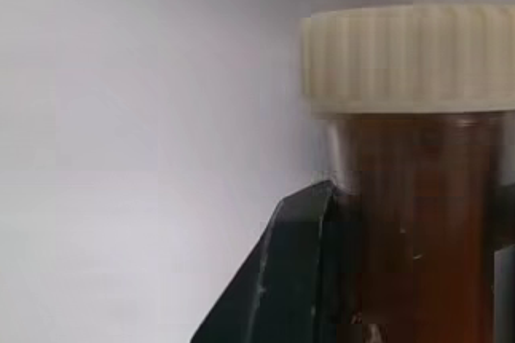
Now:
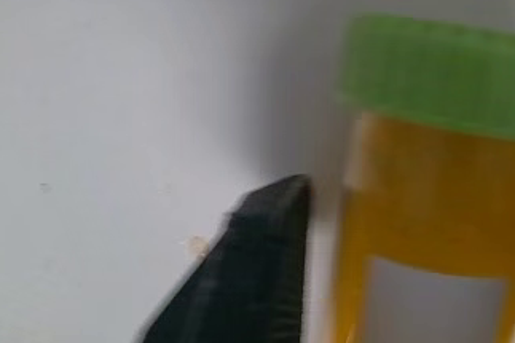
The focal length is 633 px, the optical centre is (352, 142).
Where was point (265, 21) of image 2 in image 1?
out of view
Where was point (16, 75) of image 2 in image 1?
out of view
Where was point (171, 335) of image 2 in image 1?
on the gripper
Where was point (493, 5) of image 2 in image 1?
out of view
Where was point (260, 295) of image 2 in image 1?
on the gripper
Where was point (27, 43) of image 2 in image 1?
out of view
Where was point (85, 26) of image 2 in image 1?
out of view
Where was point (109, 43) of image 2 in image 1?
out of view
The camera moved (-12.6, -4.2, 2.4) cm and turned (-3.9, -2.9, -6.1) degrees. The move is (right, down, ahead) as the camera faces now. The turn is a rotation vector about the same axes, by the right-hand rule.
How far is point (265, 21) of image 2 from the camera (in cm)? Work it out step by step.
In image 1: out of view, so can't triangulate
Estimated depth ≈ 10.3 cm
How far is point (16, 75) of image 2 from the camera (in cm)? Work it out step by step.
In image 1: out of view, so can't triangulate
Estimated depth ≈ 11.1 cm
